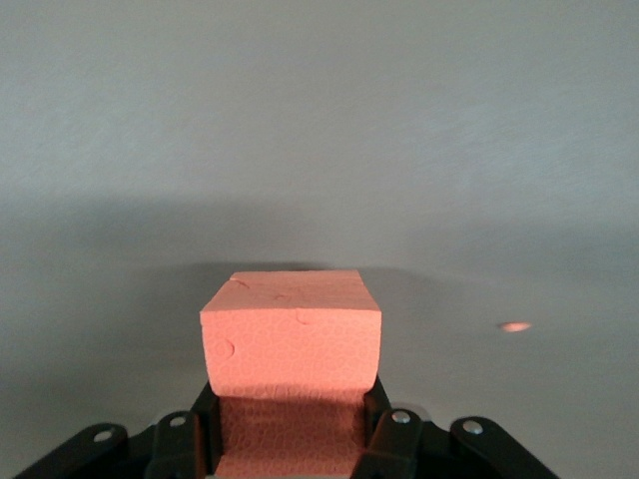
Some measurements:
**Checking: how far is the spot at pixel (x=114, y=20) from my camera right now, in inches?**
The spot at pixel (x=114, y=20) appears at a camera distance of 8.4 inches.

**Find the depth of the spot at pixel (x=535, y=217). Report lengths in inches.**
The spot at pixel (x=535, y=217) has a depth from the camera of 8.7 inches.

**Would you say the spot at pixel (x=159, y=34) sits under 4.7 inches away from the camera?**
no

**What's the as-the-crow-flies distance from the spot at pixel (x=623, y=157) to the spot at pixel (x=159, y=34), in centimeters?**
The spot at pixel (x=159, y=34) lies at a distance from the spot at pixel (x=623, y=157) of about 26.9 centimeters.

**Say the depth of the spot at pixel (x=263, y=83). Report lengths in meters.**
Looking through the camera, the spot at pixel (x=263, y=83) is about 0.216 meters away.

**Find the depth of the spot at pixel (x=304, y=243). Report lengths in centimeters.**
In camera coordinates, the spot at pixel (x=304, y=243) has a depth of 22.7 centimeters.

